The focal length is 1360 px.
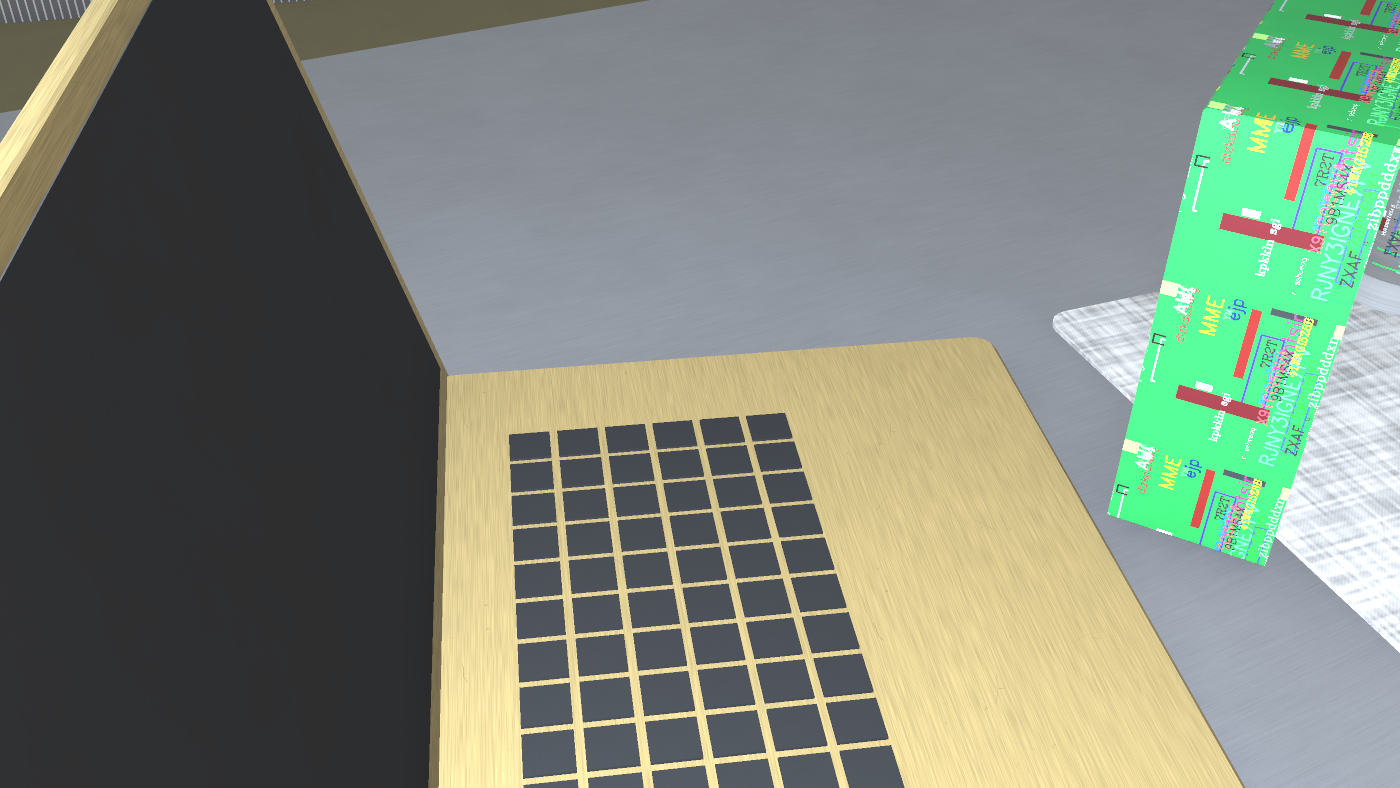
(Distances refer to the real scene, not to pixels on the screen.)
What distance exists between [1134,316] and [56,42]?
2974 mm

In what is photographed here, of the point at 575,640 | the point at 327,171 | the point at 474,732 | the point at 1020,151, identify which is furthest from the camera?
the point at 1020,151

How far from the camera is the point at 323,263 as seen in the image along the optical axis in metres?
0.439

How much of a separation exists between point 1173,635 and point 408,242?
413mm

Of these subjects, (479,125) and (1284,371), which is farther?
(479,125)

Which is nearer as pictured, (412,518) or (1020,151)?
(412,518)

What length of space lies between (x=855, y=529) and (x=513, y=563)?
124mm

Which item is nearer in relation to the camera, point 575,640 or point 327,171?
point 575,640

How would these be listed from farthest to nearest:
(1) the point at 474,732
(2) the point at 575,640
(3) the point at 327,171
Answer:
(3) the point at 327,171 → (2) the point at 575,640 → (1) the point at 474,732

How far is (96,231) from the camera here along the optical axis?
0.929 ft

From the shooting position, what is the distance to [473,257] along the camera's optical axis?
0.675 meters

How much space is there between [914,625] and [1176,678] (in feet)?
0.277

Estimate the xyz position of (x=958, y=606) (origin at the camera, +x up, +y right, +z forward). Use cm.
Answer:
(-7.2, 8.8, 46.1)

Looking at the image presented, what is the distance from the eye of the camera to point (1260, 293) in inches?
17.33

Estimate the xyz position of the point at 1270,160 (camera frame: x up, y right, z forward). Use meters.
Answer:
(0.072, 0.175, 0.417)

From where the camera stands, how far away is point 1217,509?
0.490m

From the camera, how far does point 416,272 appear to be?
663mm

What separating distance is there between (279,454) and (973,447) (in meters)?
0.283

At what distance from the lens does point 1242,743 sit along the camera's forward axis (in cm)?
42.9

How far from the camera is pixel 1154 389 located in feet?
1.567

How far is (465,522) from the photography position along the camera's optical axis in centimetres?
49.5

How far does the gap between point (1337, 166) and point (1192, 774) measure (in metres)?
0.187

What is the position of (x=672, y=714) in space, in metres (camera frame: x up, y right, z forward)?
(-0.100, -0.009, 0.422)
